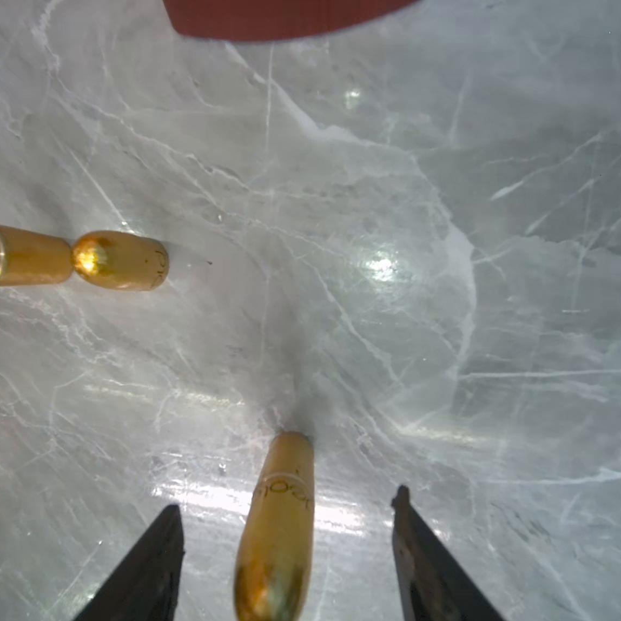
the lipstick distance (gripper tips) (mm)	10
